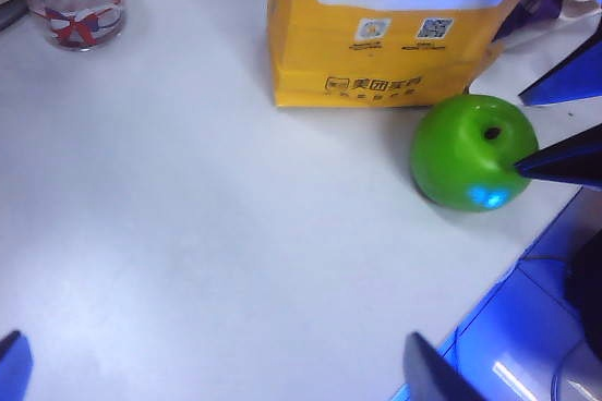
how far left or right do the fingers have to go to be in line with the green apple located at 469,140 Right by 0.14 meters
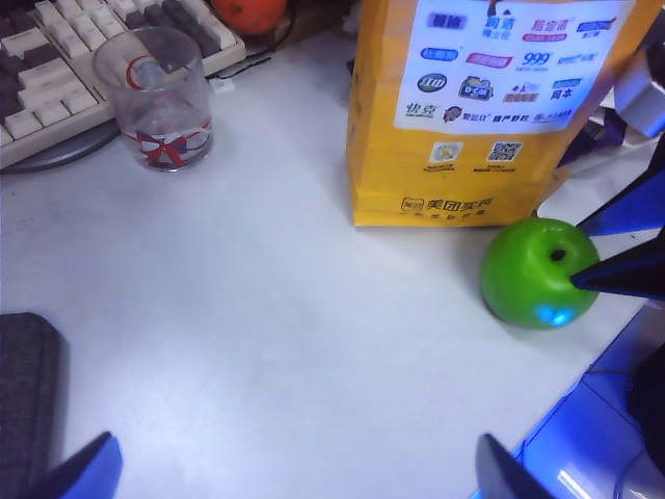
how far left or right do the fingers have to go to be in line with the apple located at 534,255 Right by 0.14 meters
